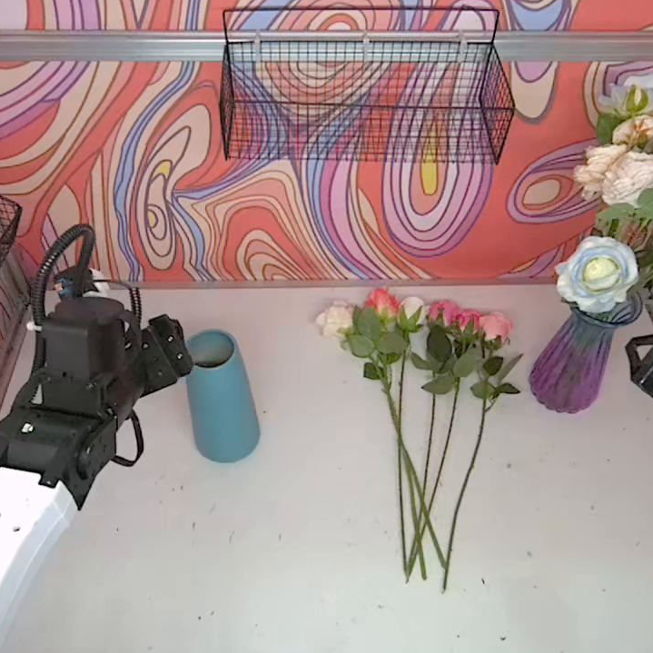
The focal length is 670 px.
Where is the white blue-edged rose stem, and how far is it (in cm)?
(600, 272), 72.2 cm
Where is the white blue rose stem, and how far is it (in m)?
(642, 95), 0.825 m
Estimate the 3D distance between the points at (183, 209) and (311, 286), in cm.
27.7
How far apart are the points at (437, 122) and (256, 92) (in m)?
0.285
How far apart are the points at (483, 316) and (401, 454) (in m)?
0.295
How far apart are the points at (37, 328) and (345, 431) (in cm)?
57.6
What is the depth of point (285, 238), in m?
1.203
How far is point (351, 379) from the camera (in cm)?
110.7
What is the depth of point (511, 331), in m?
1.135
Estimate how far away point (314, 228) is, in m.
1.198
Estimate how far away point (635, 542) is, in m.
0.924
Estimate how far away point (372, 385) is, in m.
1.106
